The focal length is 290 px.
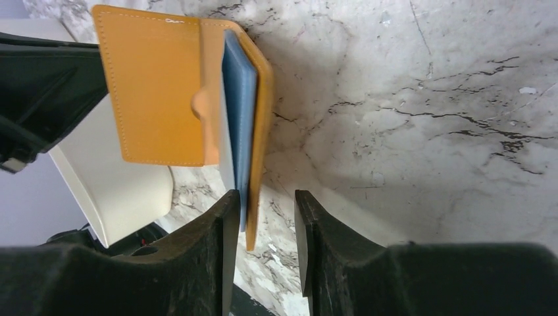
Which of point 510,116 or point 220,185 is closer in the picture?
point 510,116

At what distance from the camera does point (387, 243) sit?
143 mm

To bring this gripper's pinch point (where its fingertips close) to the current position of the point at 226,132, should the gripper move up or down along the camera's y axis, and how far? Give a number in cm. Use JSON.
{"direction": "up", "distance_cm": 3.3}

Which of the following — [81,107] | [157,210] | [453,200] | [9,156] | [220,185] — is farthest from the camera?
[157,210]

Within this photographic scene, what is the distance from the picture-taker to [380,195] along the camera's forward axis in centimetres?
13.5

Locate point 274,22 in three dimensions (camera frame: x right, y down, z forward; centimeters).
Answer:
(-0.4, -6.9, 14.2)

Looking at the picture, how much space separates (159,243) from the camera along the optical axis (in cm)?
7.9

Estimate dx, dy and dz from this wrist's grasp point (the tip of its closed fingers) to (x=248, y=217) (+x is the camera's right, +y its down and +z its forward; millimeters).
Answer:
(-11, 13, 5)

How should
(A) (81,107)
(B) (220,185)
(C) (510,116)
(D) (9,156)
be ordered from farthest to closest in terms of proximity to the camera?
1. (B) (220,185)
2. (A) (81,107)
3. (D) (9,156)
4. (C) (510,116)

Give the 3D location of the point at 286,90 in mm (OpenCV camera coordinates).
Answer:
(3, -37, 152)

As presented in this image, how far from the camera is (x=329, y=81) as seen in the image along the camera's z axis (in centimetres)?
13.2

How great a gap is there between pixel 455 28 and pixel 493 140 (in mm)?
39

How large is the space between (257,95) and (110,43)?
4.04 inches

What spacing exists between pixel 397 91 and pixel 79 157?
0.280 meters

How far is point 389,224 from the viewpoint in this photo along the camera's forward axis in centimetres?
13.8

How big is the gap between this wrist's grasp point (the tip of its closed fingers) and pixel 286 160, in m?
0.031

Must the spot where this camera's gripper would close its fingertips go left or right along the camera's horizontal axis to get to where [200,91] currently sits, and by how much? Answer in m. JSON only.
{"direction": "left", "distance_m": 0.045}

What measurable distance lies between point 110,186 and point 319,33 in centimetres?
24.0

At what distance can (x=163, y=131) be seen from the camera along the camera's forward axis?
193 millimetres

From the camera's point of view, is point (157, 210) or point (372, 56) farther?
point (157, 210)

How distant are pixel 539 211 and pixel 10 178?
817mm

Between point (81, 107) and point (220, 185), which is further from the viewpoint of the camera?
point (220, 185)

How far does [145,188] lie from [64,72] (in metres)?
0.140

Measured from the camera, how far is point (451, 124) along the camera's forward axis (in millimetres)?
103

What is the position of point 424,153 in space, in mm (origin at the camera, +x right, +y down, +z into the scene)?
(57, -2, 113)

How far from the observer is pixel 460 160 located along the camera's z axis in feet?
0.344

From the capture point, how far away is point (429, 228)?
0.123m
